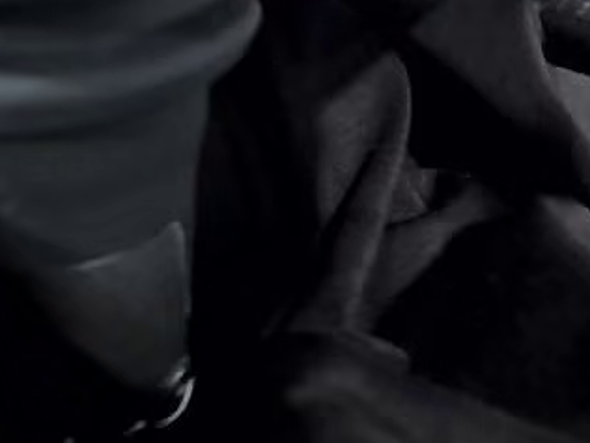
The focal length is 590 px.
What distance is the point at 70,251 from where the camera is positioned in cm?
6.8

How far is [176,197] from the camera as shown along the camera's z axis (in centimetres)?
7.1

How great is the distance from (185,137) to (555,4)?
93 mm

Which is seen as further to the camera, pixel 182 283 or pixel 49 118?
pixel 182 283

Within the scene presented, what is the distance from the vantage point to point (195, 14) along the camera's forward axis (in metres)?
0.06

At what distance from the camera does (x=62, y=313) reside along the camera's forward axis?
0.236 ft

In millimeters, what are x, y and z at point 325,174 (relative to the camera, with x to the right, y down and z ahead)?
(5, -7, 91)

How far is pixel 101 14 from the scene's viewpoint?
0.175 feet

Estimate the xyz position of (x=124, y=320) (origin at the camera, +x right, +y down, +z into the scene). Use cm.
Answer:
(-2.0, 1.2, 7.5)

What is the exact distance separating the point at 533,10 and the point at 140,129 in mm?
72

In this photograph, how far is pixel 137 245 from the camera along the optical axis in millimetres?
71

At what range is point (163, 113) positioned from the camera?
0.206ft

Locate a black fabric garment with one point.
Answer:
(581, 298)

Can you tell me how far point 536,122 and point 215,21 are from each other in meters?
0.06

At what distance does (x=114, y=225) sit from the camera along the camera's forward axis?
68 millimetres

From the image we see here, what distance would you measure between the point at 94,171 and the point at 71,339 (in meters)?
0.02
